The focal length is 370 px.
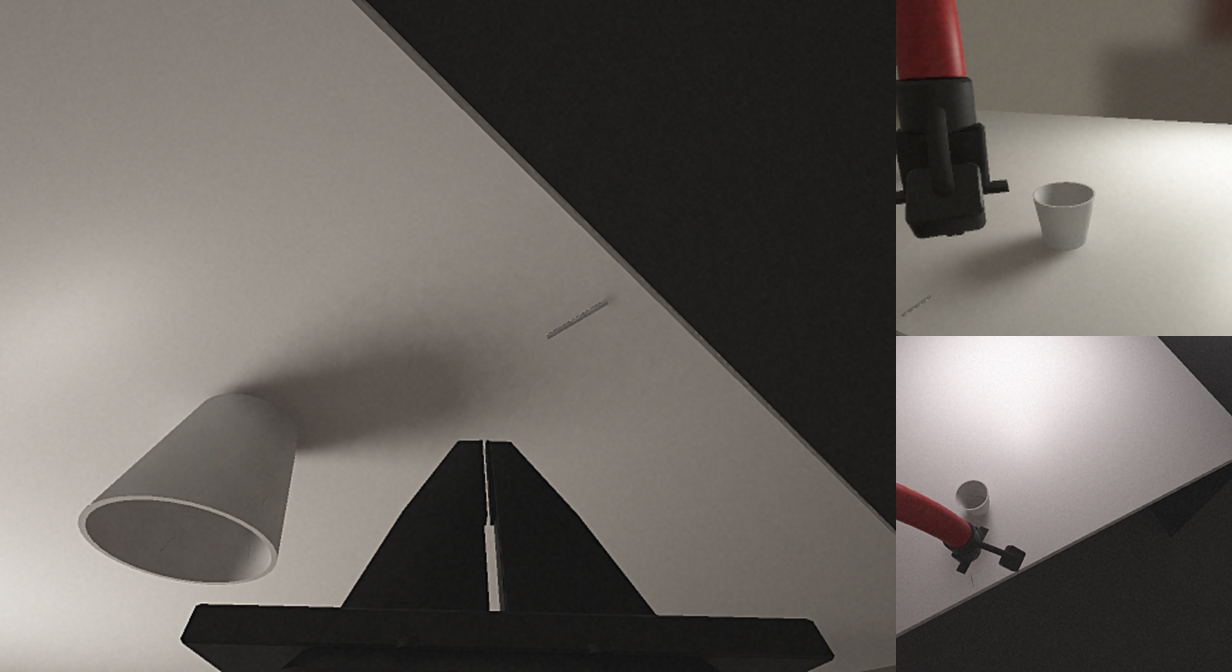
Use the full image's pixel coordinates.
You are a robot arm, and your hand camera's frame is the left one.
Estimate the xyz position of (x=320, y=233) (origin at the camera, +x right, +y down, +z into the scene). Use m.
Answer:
(-0.058, -0.046, 0.169)

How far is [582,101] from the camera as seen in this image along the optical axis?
93.7 cm

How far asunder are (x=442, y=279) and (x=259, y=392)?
137 mm

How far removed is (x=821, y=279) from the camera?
122.1cm

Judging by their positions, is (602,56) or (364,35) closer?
(364,35)

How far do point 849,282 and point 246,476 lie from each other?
177.0 centimetres

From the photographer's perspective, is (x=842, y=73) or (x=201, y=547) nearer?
(x=201, y=547)

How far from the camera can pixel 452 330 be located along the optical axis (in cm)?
20.0

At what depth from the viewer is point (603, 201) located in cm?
108.1

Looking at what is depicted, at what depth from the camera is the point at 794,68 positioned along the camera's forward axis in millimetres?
895

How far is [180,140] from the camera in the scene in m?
0.148

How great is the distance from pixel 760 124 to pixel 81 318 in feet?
4.477

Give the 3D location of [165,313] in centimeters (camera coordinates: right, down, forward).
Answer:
(-14.8, -1.1, 19.6)

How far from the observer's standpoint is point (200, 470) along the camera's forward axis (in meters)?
0.177

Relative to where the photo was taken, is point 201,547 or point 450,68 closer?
point 201,547

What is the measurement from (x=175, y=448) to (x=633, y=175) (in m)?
1.184

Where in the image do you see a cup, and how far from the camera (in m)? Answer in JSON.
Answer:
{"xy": [211, 473], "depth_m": 0.178}

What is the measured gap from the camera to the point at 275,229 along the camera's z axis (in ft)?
0.553
